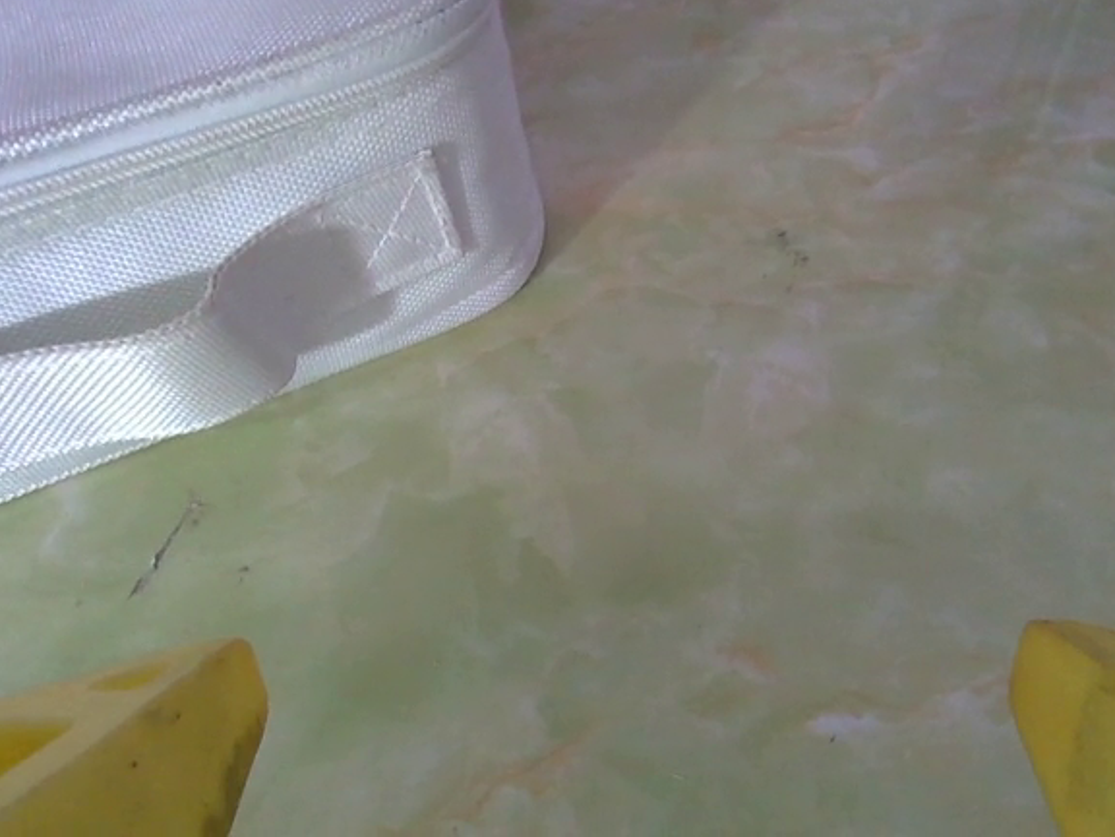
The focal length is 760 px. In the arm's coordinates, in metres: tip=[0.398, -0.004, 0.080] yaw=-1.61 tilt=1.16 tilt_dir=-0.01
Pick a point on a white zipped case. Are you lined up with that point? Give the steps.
White zipped case: at (229, 179)
Where the gripper would land if it went straight down: (664, 799)
Offset right in the picture ≈ -0.084 m
Offset up in the picture ≈ 0.105 m
Picture right, in the arm's axes = (cos(yaw), sin(yaw)) = (cos(-1.61), sin(-1.61)) = (-0.039, -0.999)
Picture up, in the arm's axes = (-sin(yaw), cos(yaw)) = (0.999, -0.039)
Move = offset right × picture right + offset up × picture up = -0.084 × (-0.039, -0.999) + 0.105 × (0.999, -0.039) = (0.108, 0.080) m
New position = tip + move = (0.398, -0.004) + (0.108, 0.080) = (0.506, 0.076) m
Length of the move = √(0.108² + 0.080²) = 0.134 m
Lined up (within 0.02 m)? 0.134 ≥ 0.02, so no
